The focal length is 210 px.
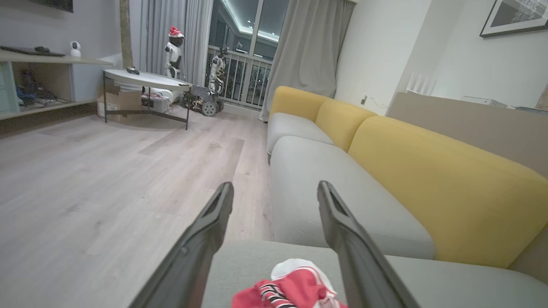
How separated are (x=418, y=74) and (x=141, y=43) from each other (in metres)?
3.338

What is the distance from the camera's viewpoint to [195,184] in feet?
4.564

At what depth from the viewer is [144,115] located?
244.3 centimetres

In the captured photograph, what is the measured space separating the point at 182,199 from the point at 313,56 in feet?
9.993

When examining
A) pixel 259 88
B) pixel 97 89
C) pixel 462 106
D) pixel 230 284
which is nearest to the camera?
pixel 230 284

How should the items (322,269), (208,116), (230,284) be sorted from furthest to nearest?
(208,116), (322,269), (230,284)

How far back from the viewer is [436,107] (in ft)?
4.499

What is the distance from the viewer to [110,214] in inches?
38.59

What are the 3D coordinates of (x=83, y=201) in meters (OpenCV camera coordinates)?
(-0.918, 0.228, 1.012)

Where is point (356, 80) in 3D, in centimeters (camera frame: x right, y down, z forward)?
(103.4, -92.4, 266.5)

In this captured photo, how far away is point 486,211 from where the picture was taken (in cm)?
69.0

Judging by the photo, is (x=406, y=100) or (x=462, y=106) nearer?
(x=462, y=106)

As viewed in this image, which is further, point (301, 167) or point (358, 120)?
point (358, 120)

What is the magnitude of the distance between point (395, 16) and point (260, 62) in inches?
86.08

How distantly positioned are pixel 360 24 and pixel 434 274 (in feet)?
10.868

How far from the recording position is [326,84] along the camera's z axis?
3.396 meters

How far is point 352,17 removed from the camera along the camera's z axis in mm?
3365

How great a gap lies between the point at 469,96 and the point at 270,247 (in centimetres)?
177.2

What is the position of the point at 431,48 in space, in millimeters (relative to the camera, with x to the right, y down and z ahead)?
(1317, -892, 1754)

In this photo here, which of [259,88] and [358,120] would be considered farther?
[259,88]

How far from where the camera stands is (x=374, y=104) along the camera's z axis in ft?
6.989

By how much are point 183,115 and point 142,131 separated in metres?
0.941

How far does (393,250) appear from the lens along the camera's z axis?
73.4 centimetres
